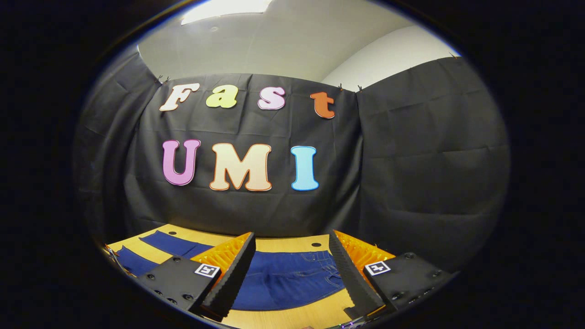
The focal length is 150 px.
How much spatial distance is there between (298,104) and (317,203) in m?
0.715

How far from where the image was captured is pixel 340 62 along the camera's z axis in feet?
4.506

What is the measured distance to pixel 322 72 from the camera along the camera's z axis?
1662mm

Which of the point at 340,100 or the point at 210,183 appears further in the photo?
the point at 340,100

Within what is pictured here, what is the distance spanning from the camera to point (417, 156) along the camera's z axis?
0.620 m

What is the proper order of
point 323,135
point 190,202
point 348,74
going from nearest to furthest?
point 190,202 < point 323,135 < point 348,74

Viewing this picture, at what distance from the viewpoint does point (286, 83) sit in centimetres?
85.5

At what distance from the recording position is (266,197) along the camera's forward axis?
2.531 ft

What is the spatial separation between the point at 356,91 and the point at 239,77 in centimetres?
104.7

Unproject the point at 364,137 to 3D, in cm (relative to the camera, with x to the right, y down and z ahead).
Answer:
(52.3, -25.7, 96.1)

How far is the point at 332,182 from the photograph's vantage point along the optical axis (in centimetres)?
86.8

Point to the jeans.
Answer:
(292,278)

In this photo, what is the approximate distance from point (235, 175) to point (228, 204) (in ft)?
0.610

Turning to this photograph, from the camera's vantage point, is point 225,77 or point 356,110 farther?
point 356,110

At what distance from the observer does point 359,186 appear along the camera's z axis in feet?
3.208

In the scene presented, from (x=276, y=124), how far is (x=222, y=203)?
0.591m

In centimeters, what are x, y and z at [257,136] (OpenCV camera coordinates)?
(-19.7, -19.9, 77.1)

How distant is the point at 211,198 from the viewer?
2.276 ft
